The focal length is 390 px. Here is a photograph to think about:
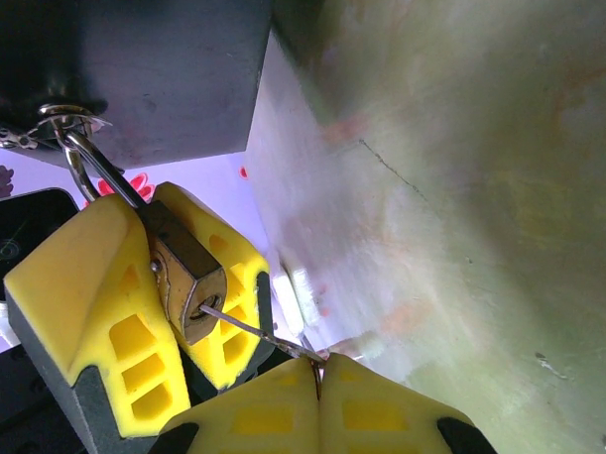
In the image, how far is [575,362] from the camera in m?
0.065

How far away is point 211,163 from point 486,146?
684 millimetres

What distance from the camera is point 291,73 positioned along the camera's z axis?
175mm

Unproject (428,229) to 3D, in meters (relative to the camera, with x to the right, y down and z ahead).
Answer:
(0.033, 0.001, 0.100)

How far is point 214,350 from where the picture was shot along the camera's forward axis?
11.3cm

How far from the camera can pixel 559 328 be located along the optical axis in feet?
0.215

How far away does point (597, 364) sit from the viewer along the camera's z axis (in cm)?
6.0

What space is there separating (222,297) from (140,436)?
44mm

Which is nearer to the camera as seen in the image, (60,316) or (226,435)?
(226,435)

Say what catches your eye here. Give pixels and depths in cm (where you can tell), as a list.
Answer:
- brass padlock (188, 277): 8.4 cm
- thin dark key (253, 329)

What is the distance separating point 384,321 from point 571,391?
0.100m

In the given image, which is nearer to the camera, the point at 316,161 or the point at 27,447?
the point at 27,447

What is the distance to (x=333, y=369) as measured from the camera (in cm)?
8.2

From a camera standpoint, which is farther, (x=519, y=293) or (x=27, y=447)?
(x=27, y=447)

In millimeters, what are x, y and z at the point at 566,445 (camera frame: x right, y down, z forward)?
(52, 43, 75)

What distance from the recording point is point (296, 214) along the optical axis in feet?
0.976

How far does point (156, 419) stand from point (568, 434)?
0.315ft

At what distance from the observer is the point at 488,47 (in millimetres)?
60
